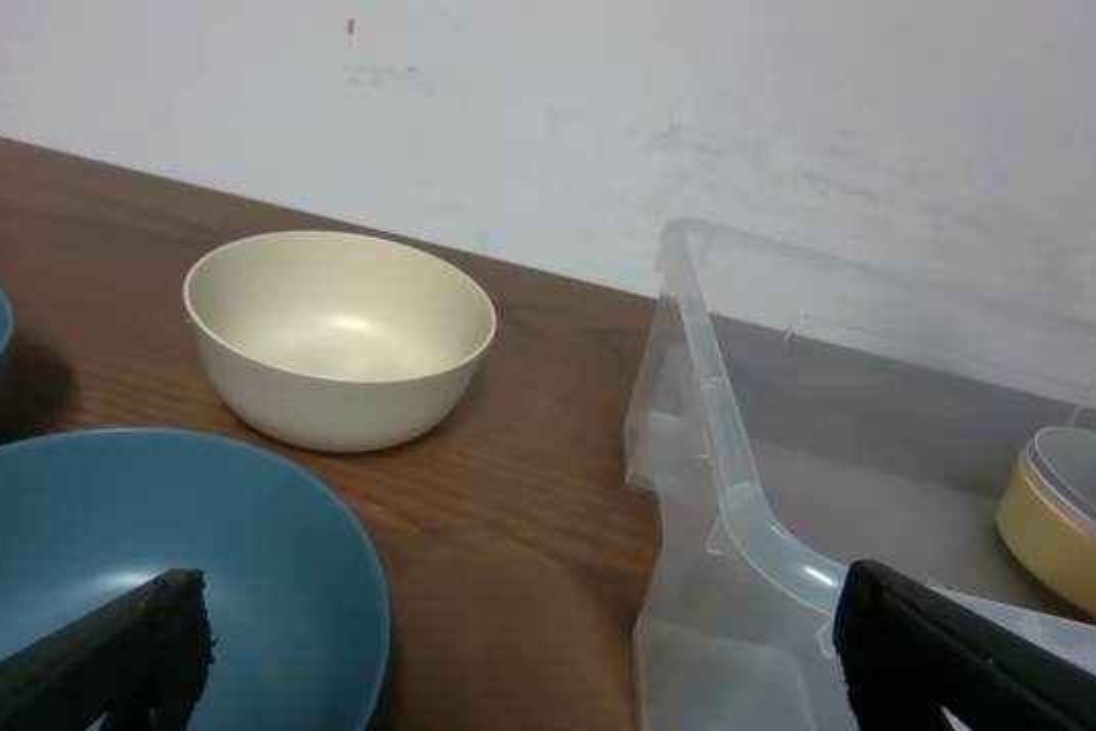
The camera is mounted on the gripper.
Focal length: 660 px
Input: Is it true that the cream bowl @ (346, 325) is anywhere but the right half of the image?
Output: yes
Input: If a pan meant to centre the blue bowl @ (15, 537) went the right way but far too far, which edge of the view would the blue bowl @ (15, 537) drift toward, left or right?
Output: right
